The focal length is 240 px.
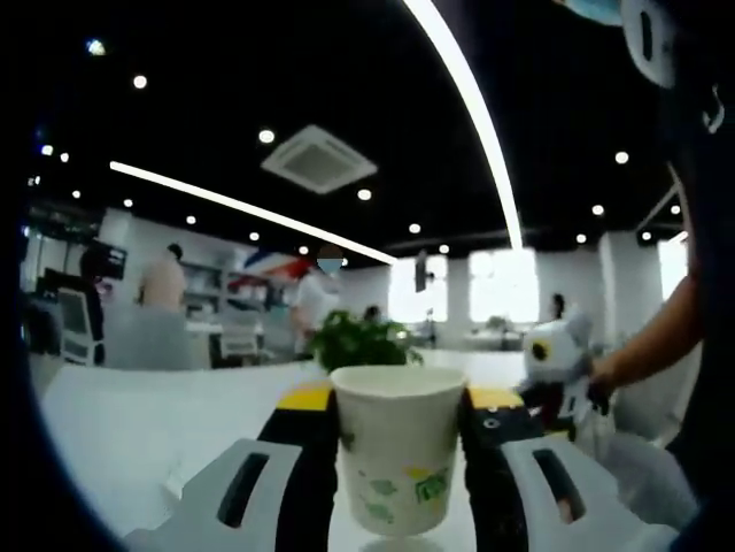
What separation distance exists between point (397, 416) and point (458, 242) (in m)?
5.303

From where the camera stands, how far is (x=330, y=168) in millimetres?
2273

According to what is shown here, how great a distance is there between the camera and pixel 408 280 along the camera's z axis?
6258 millimetres

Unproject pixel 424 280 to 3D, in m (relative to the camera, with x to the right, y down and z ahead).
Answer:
(0.286, -0.024, 2.194)

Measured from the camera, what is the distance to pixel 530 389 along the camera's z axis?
252mm

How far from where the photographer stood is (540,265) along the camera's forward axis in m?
4.713

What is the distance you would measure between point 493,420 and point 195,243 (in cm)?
556.6

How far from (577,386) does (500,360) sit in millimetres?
1352

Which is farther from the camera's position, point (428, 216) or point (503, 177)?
point (428, 216)

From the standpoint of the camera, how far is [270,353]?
1756 mm

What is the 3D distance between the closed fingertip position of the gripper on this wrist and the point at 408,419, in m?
0.047

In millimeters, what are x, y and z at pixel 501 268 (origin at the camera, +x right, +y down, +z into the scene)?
(2471, -322, 5185)

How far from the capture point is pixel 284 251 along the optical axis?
5779mm

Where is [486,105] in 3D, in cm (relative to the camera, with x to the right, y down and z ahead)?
(69.1, -130.5, 135.6)

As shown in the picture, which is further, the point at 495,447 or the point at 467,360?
the point at 467,360

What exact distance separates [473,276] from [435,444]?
570.6 centimetres

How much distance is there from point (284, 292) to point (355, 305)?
2.164 m

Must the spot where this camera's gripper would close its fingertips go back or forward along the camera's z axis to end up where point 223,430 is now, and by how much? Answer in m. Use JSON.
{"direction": "forward", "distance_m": 0.256}

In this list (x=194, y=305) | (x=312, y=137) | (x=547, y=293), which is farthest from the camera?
(x=547, y=293)

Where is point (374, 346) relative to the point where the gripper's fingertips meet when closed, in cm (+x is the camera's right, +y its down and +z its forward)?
(-5.0, 14.1, 59.2)

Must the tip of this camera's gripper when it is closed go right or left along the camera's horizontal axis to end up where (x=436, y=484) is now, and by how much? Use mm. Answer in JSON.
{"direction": "right", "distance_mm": 22}

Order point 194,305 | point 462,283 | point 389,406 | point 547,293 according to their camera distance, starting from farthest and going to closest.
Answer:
point 462,283 → point 547,293 → point 194,305 → point 389,406

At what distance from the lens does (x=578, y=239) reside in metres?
4.161

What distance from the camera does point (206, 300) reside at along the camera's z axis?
3.842 meters

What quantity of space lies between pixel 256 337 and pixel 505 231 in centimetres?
461.9

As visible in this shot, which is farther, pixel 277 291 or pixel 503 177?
pixel 277 291

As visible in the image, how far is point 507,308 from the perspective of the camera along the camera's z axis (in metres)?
4.944
